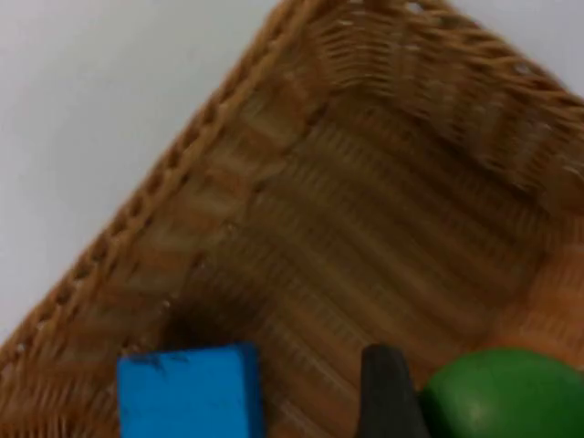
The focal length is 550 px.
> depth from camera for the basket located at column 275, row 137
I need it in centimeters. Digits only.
28
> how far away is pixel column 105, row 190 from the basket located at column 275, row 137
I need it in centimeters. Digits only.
10
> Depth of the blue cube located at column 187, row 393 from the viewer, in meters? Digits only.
0.22
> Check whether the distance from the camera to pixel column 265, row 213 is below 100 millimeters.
no
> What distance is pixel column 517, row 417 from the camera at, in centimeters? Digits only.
10
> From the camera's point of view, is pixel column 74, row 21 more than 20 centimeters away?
yes
